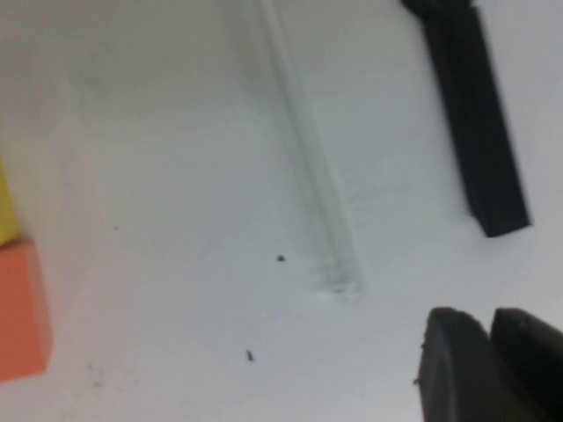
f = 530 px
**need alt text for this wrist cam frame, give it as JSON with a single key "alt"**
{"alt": "Blurry close-up of a pale surface with a clear tube-like strip, a black bar, and orange and yellow objects at the left edge."}

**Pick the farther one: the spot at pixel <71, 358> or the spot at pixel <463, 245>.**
the spot at pixel <463, 245>

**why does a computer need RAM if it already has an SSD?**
RAM is much faster to read and write, so it holds the data and programs in active use while the SSD keeps things long term.

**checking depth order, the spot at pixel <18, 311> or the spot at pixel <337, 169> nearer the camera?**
the spot at pixel <18, 311>

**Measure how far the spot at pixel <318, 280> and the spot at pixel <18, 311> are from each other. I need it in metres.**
0.111 m

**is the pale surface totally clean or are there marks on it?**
It's not totally clean, there are a few small dark specks on it.

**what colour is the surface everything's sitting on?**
It's a pale, whitish grey.

